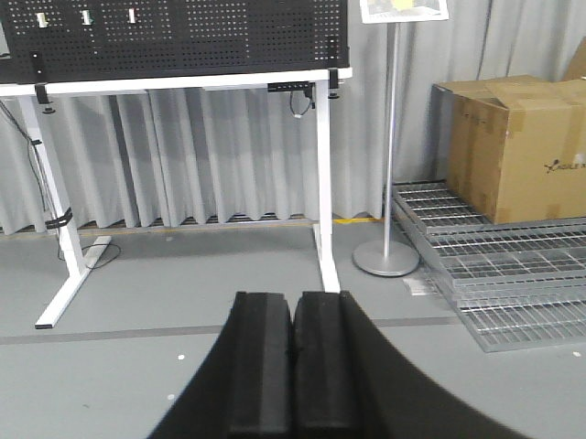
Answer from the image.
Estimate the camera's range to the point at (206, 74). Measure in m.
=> 1.39 m
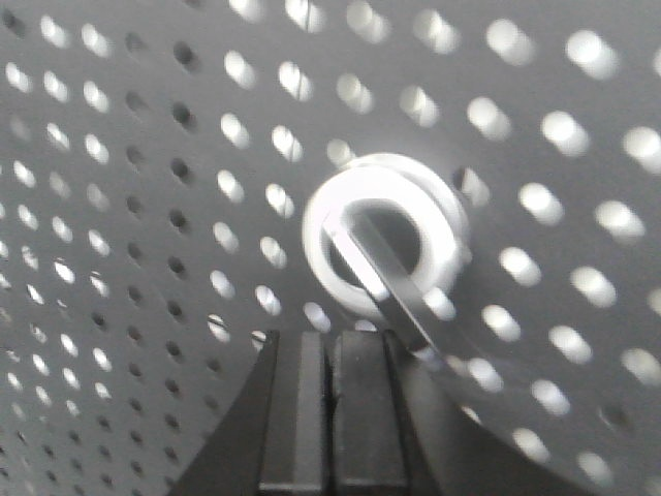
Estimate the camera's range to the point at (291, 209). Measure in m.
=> 0.15 m
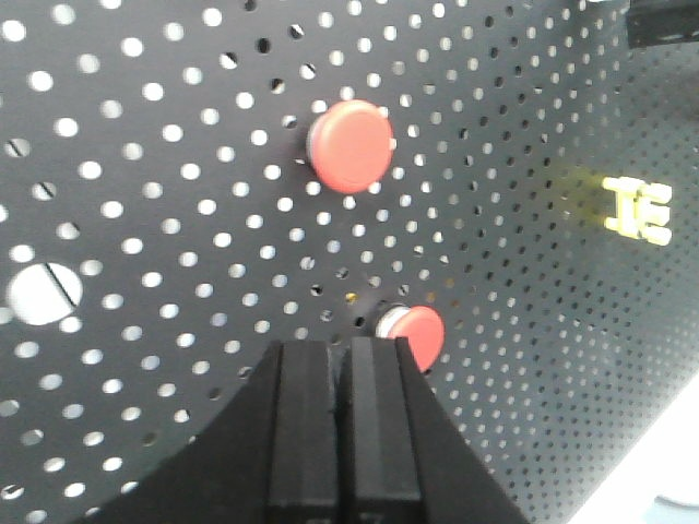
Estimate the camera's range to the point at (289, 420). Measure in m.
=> 0.08 m
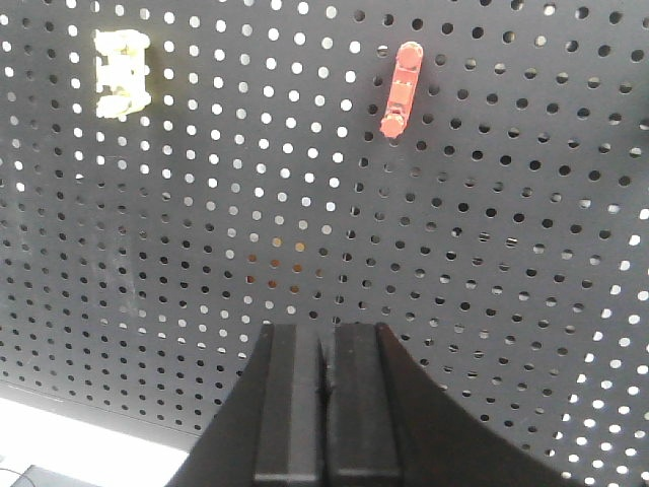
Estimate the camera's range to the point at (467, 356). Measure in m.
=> 0.34 m
